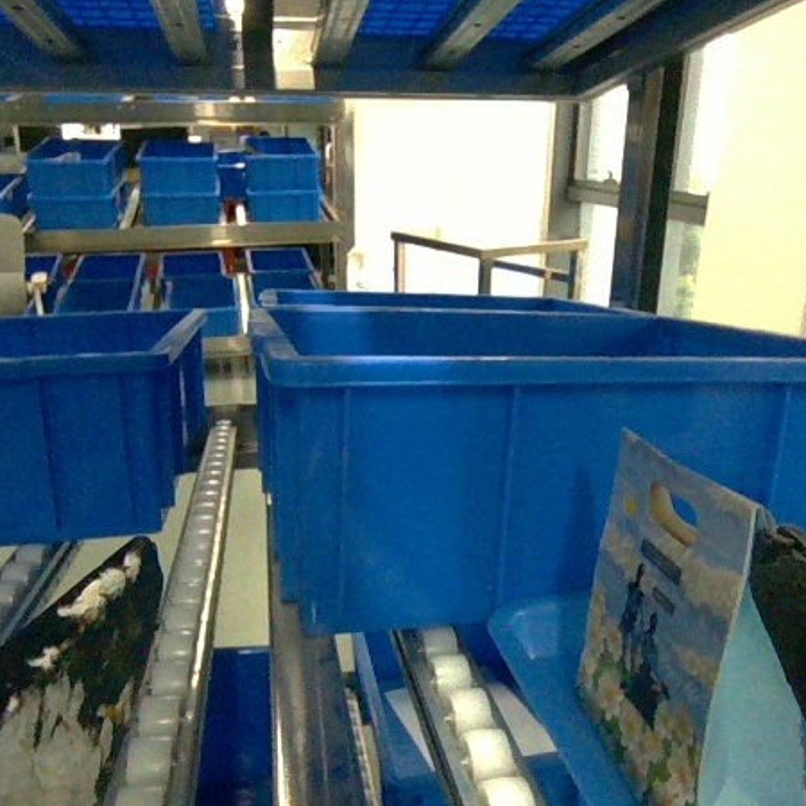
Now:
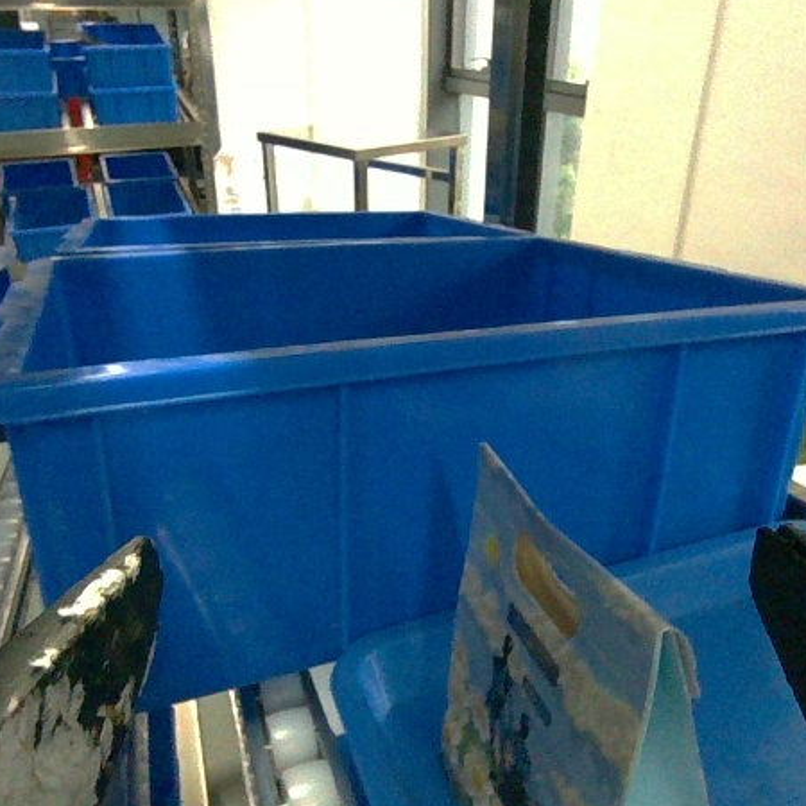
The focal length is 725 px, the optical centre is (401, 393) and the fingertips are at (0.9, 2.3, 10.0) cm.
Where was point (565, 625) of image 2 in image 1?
[686, 540]
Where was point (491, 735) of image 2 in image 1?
[623, 650]
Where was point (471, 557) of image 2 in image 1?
[611, 517]
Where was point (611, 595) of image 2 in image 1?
[721, 497]
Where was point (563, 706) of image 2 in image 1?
[684, 596]
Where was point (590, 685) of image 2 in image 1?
[704, 571]
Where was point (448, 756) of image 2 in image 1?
[584, 686]
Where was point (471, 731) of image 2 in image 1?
[606, 657]
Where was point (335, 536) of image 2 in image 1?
[500, 510]
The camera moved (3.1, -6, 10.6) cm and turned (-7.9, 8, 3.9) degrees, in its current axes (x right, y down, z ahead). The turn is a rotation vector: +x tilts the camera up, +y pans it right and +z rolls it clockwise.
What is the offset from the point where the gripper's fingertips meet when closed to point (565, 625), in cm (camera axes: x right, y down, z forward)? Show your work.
Same point in image 1: (686, 540)
Lens distortion: small
Without the rotation = (686, 540) rotated by (7.9, -8, -3.9) degrees = (576, 419)
Parallax in y = 419 - 625 = -206 px
Pixels from centre = 419 - 393 = 26 px
Depth = (focal length * move down - pixels from centre * move ahead) / parallax = (725 * (-6) - 26 * 10.6) / (-206) = (-4350 - 275.6) / (-206) = -4625.6 / (-206) = 22.5 cm
Right of the camera = (x - centre x) * depth / focal length = (565 - 401) * 22.5 / 725 = 5.1 cm
Down from the camera = (y - centre y) * depth / focal length = (625 - 393) * 22.5 / 725 = 7.2 cm
From the fingertips = (right, down, depth) - fingertips = (5.1, 7.2, 22.5) - (0.9, 2.3, 10.0) = (4.2, 4.9, 12.5) cm
Between the fingers? no
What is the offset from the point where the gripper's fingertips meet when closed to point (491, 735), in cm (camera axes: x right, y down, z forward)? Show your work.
Same point in image 1: (623, 650)
Lens distortion: small
Without the rotation = (623, 650) rotated by (7.9, -8, -3.9) degrees = (523, 525)
Parallax in y = 525 - 735 = -210 px
Pixels from centre = 525 - 393 = 132 px
Depth = (focal length * move down - pixels from centre * move ahead) / parallax = (725 * (-6) - 132 * 10.6) / (-210) = (-4350 - 1399.2) / (-210) = -5749.2 / (-210) = 27.4 cm
Right of the camera ≈ 3.4 cm
Down from the camera ≈ 13.1 cm
From the fingertips = (right, down, depth) - fingertips = (3.4, 13.1, 27.4) - (0.9, 2.3, 10.0) = (2.5, 10.8, 17.4) cm
Between the fingers? no
